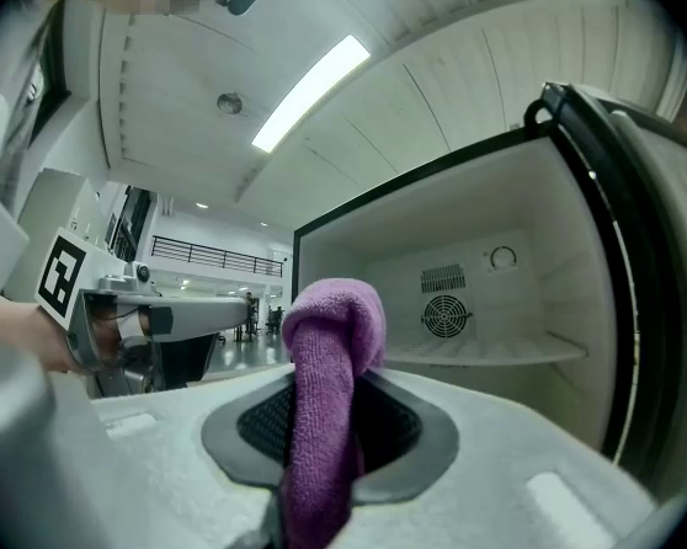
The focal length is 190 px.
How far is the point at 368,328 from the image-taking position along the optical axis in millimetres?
86

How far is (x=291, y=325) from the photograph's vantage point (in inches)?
3.40

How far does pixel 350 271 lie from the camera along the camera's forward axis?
40.7cm

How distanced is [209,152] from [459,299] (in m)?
2.607

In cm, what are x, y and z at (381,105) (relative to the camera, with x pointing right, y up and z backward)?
(35.1, 151.2, -131.5)

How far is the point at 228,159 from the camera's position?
5.825 feet

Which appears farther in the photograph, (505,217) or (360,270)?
(360,270)

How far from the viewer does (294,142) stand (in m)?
1.671

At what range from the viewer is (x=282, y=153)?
5.878 ft

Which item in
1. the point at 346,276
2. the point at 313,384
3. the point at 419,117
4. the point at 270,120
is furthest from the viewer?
the point at 419,117

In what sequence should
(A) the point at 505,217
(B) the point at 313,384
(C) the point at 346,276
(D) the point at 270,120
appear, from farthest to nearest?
(D) the point at 270,120 → (C) the point at 346,276 → (A) the point at 505,217 → (B) the point at 313,384

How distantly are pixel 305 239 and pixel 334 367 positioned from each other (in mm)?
280

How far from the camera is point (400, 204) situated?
0.222 m

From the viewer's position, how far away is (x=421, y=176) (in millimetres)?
187

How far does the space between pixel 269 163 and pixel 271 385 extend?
2259 mm

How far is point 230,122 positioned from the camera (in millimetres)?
1325

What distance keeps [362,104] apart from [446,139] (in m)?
1.011

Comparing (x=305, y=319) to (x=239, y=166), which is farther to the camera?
(x=239, y=166)

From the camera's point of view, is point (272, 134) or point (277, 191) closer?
point (272, 134)

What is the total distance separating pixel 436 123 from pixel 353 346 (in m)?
2.265

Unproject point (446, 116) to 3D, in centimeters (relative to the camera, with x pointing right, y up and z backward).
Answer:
(101.5, 152.8, -136.1)

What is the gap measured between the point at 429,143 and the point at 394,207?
2.214 m

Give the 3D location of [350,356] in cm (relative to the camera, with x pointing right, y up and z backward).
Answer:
(0.3, -3.9, -8.4)
